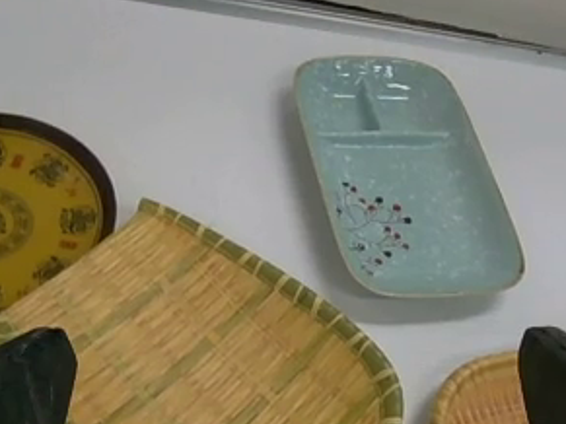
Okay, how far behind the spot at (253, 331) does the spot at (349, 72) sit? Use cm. roughly 15.6 cm
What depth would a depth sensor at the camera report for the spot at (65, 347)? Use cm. roughly 15.1 cm
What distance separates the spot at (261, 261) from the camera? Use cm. roughly 45.3 cm
